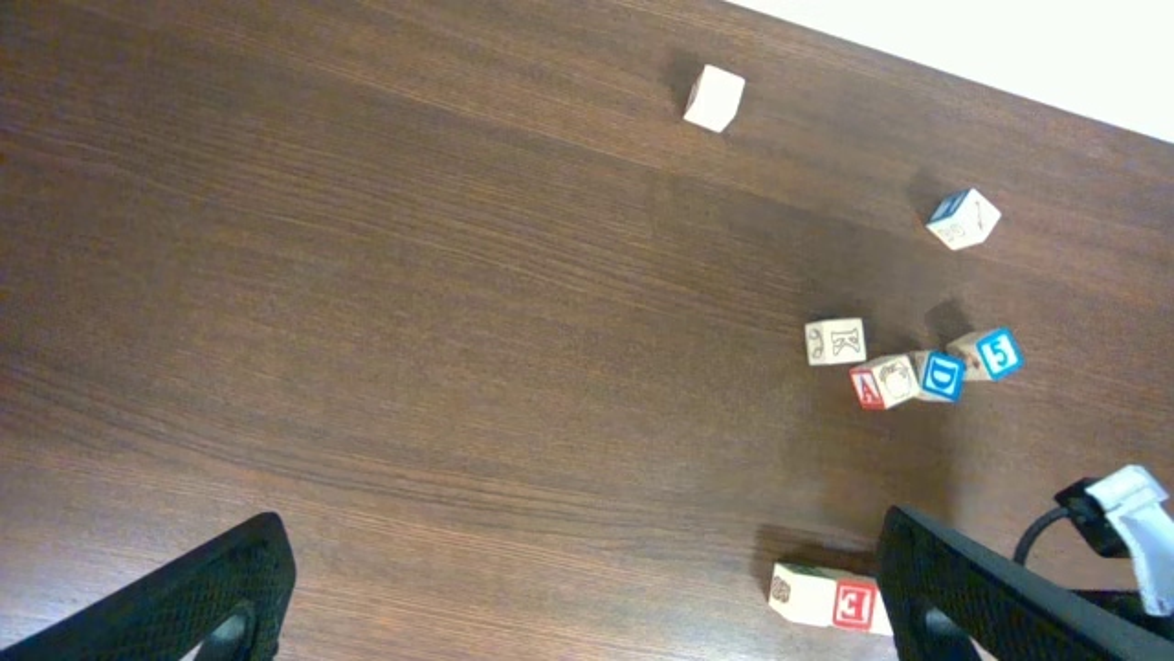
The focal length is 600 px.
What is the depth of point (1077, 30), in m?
0.419
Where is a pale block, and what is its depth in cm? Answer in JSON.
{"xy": [833, 336], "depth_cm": 41.5}
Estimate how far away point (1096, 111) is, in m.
0.497
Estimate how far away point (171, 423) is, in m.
0.370
